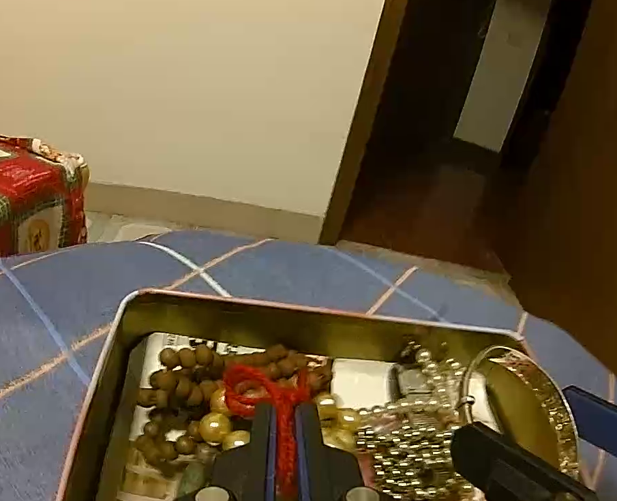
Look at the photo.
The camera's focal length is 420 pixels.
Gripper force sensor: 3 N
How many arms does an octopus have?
An octopus has eight arms.
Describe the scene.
An open metal container of beads and jewellery sits on checked fabric, with dark gripper fingers reaching in around a piece of red yarn. Behind it are a pale wall, a patterned item on the left and a dark doorway on the right.
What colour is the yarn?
Red.
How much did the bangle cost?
The photo can't tell me what the bangle cost.
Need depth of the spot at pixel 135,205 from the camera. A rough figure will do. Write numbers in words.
One hundred thirty-four centimetres.
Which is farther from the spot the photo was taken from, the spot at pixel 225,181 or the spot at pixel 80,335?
The spot at pixel 225,181.
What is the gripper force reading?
The gripper force sensor reads 3 N.
